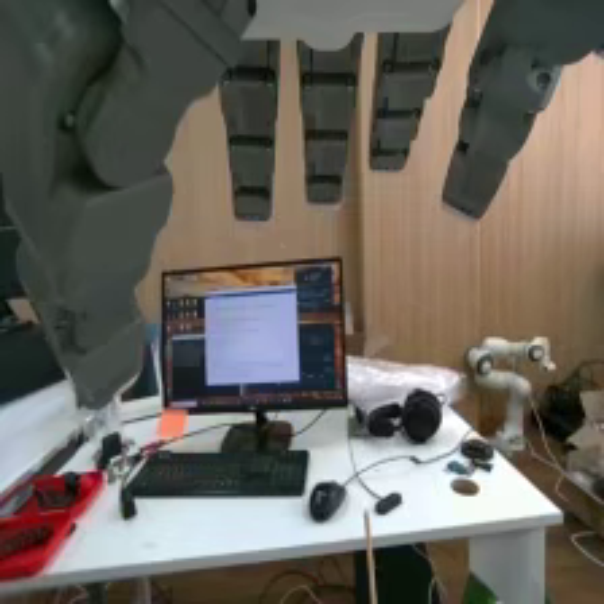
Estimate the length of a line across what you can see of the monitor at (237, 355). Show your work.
Physical size ≈ 52.1 cm
Opposite edges: (162, 358), (342, 351)
Apparent size = √((342 − 162)² + (358 − 351)²) = 180 px
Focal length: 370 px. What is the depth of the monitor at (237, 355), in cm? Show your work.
Distance from the camera = focal length × physical size / apparent size = 370 × 52.1 / 180 = 107.1 cm
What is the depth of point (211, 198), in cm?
262.2
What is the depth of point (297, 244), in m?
2.672
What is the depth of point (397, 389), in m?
1.111
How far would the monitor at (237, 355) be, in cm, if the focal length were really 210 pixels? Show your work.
Distance from the camera = focal length × physical size / apparent size = 210 × 52.1 / 180 = 60.8 cm
